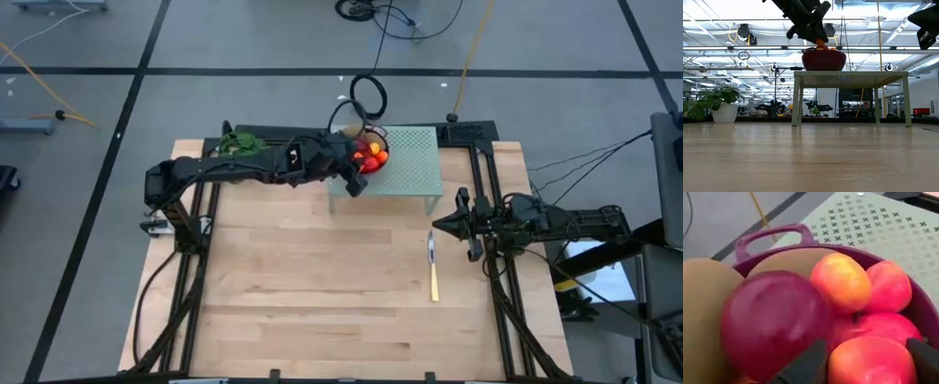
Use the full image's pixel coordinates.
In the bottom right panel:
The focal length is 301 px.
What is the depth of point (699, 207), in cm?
212.8
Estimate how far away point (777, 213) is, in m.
2.020
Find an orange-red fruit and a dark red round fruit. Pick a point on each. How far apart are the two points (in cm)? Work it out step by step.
Orange-red fruit: pixel (869, 382), depth ≈ 8.3 cm
Dark red round fruit: pixel (774, 322), depth ≈ 10.8 cm
Offset across the image ≈ 3.5 cm
Depth offset = 10.8 - 8.3 = 2.5 cm
Distance = √(offset across the image² + depth offset²) = √(3.5² + 2.5²) = 4.3 cm
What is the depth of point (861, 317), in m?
0.152
